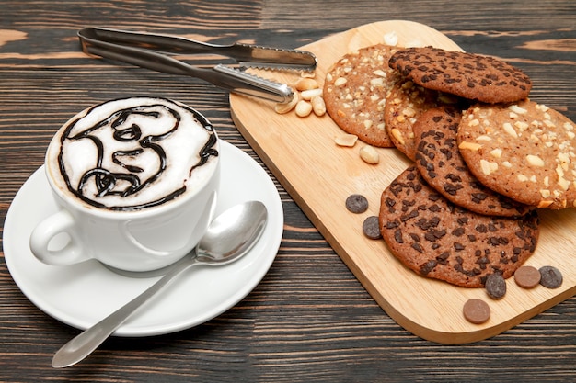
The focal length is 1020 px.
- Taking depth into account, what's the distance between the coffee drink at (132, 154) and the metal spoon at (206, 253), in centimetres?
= 6.6
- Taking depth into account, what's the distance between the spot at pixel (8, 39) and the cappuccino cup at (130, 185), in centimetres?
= 28.6
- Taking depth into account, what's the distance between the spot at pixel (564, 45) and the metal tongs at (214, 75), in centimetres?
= 26.3
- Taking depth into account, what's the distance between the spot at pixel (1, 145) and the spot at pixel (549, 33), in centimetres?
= 40.4
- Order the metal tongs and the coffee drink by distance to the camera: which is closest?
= coffee drink
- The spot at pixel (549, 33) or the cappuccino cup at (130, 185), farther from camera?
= spot at pixel (549, 33)
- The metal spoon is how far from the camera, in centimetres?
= 53.4
